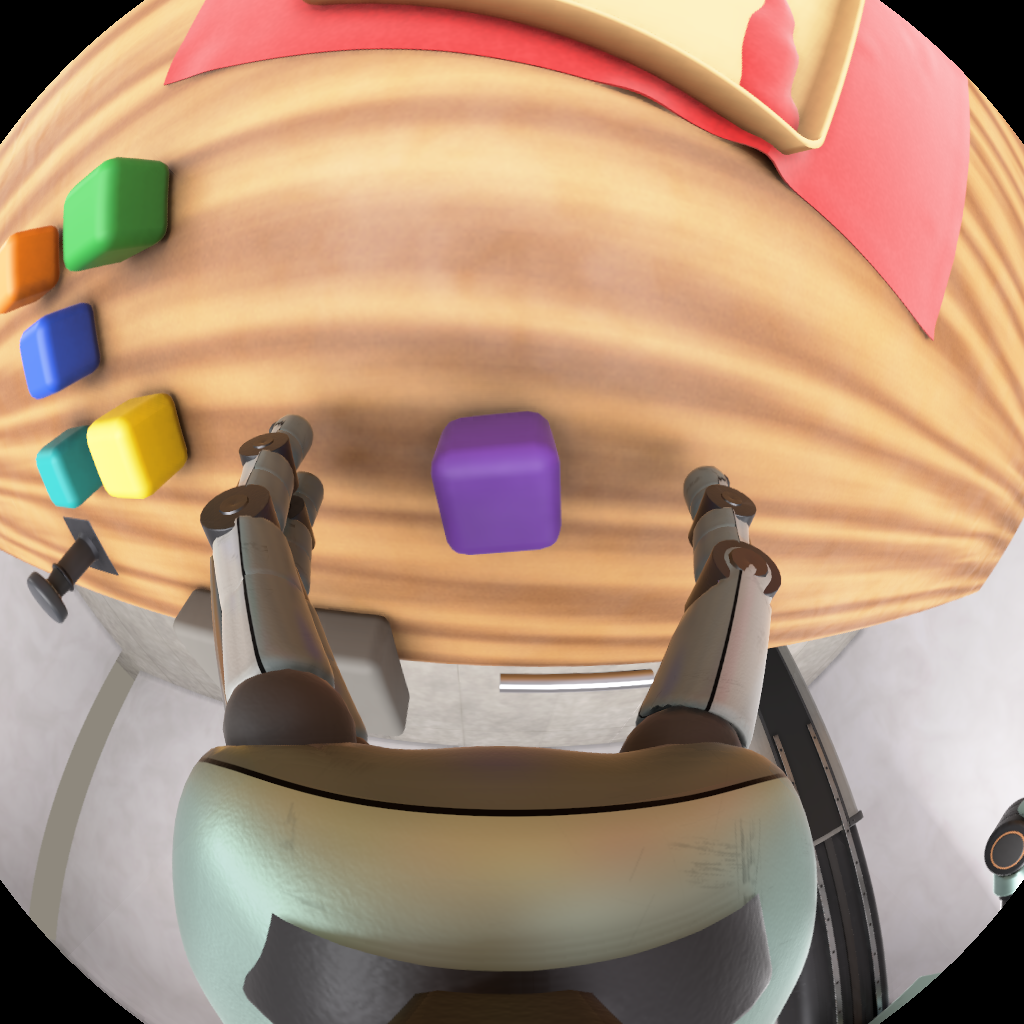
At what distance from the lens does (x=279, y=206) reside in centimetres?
8.8

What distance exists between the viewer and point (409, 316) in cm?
11.9

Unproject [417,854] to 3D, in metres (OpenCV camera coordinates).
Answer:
(-0.007, 0.027, 0.021)

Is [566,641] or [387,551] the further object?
[566,641]

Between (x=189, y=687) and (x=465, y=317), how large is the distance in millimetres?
3481

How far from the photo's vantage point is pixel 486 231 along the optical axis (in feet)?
0.34

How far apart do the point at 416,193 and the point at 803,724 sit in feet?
2.49

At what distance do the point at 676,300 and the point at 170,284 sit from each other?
21.1 cm

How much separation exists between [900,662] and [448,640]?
109.24 inches

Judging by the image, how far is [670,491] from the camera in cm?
16.4

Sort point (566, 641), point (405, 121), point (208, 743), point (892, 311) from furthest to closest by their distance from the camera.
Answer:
1. point (208, 743)
2. point (566, 641)
3. point (892, 311)
4. point (405, 121)

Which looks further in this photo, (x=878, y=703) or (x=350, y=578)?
(x=878, y=703)

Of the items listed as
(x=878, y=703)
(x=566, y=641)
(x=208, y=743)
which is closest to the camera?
(x=566, y=641)

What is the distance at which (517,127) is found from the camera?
0.08 meters

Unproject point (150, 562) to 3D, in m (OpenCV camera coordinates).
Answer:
(-0.266, 0.037, 0.188)

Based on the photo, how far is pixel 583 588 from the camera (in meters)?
0.20

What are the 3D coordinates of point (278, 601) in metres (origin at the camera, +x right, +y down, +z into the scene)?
(-0.036, 0.014, 0.050)

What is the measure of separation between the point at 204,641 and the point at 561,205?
0.29 meters

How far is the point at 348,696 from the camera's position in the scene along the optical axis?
0.07 meters

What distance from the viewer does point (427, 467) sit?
15.5 centimetres

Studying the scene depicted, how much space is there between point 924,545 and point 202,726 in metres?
3.53

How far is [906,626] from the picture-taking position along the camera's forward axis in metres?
1.32

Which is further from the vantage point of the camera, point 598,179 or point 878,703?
point 878,703
